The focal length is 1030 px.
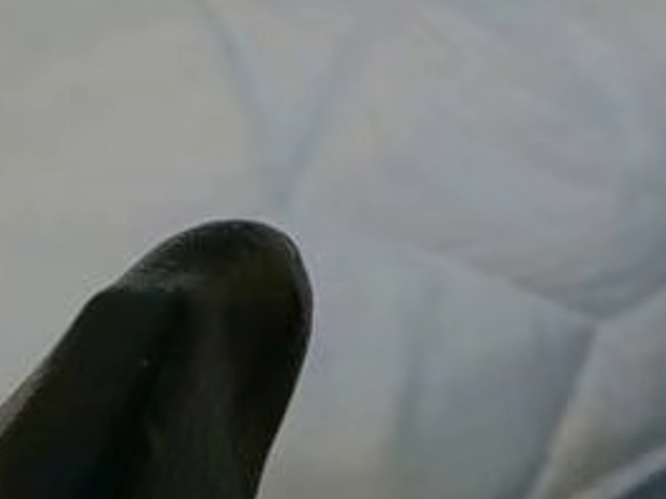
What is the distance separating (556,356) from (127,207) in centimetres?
13.0

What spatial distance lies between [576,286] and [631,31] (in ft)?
0.296

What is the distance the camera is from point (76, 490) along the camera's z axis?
65 millimetres

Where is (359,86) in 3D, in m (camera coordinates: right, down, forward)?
(0.009, -0.051, 0.322)

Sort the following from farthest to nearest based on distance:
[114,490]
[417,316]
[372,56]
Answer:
1. [372,56]
2. [417,316]
3. [114,490]

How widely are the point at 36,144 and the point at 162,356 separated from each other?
0.271 metres

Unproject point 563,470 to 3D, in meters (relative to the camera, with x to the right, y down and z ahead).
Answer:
(0.065, 0.062, 0.286)

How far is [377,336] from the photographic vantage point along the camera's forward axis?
28.1 centimetres

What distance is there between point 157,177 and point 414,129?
77mm

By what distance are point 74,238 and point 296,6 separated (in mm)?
110

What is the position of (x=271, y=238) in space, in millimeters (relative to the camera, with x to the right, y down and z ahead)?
(-6, -1, 102)

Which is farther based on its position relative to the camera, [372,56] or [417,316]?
[372,56]

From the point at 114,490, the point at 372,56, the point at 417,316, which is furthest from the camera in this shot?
the point at 372,56

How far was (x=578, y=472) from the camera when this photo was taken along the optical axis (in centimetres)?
28.7

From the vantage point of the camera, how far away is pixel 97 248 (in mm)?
301

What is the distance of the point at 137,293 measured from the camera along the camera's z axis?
0.084 m

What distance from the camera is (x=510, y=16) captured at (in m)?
0.329

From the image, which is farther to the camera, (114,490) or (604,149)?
(604,149)

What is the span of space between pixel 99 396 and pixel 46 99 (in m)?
0.290

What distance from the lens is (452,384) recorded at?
0.914ft

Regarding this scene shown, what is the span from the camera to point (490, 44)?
12.72 inches

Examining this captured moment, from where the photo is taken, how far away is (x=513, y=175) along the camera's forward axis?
297 millimetres

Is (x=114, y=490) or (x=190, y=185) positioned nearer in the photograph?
(x=114, y=490)
